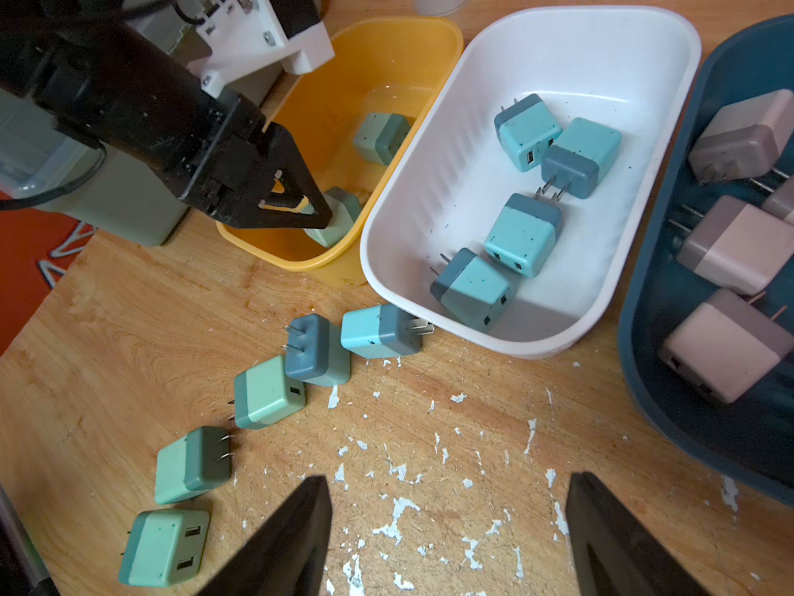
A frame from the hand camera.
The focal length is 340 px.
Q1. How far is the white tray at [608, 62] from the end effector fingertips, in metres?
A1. Around 0.311 m.

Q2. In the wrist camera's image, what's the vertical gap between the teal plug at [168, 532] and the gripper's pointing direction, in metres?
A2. Down: 0.156 m.

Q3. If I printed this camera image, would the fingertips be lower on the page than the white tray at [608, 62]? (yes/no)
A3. Yes.

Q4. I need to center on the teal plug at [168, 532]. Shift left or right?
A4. Left.

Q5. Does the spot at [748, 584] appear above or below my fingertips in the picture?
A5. Below.

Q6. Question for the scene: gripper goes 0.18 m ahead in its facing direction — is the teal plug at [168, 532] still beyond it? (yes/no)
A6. No.

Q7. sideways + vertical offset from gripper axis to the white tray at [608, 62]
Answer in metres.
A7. Right: 0.125 m, up: 0.122 m.

